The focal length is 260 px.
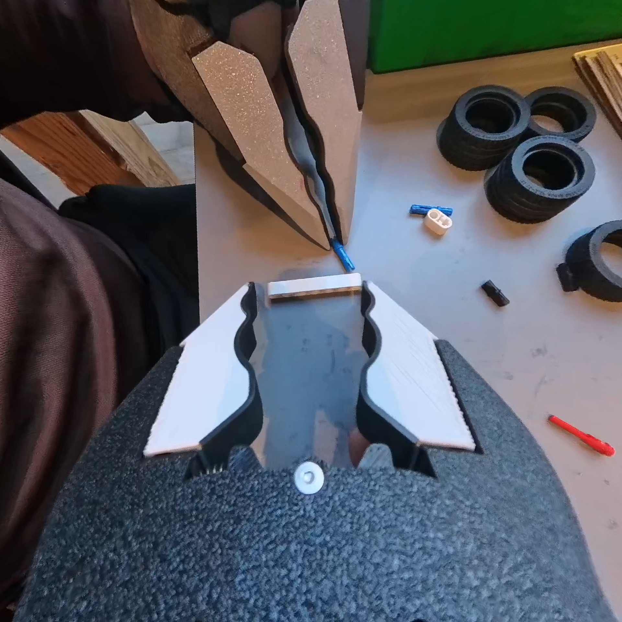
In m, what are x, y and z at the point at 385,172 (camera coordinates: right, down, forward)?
(0.050, -0.092, 0.174)

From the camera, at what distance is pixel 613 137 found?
16.6 centimetres

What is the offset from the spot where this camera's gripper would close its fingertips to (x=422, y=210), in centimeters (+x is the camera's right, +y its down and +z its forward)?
(6.9, -4.8, 0.7)

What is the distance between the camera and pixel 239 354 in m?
0.088

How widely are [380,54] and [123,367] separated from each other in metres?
0.299

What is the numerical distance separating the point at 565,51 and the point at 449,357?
0.860 ft

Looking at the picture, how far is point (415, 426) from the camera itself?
0.066 metres

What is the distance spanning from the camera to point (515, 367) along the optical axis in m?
0.138

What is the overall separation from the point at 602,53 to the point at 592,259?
0.148 metres

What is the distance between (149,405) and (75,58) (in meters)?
0.286

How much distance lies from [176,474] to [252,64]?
0.147 metres

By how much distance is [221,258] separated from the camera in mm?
167

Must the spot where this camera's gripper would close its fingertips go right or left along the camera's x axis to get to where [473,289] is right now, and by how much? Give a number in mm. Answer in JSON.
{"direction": "right", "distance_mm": 94}

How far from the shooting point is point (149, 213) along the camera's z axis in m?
0.305

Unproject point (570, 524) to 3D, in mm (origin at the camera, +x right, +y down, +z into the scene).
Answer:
(49, 40, 49)

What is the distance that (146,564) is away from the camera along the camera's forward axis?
1.61 inches

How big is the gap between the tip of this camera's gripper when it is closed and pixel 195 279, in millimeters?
197

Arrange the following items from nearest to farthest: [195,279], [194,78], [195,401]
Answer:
[195,401] → [194,78] → [195,279]

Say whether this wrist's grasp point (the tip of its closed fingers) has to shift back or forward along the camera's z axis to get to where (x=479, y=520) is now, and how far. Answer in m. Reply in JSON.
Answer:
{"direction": "back", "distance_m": 0.107}

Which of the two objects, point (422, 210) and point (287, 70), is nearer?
point (287, 70)

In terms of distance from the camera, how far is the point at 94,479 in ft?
0.179

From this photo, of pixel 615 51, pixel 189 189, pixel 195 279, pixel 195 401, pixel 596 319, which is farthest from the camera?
pixel 189 189

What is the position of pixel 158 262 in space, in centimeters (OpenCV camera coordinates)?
(-16.6, -5.3, 28.4)

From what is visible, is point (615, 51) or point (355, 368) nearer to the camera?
point (355, 368)

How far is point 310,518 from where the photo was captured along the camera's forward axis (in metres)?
0.046

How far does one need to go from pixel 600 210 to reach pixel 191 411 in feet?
0.778

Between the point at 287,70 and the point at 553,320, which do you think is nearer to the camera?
the point at 287,70
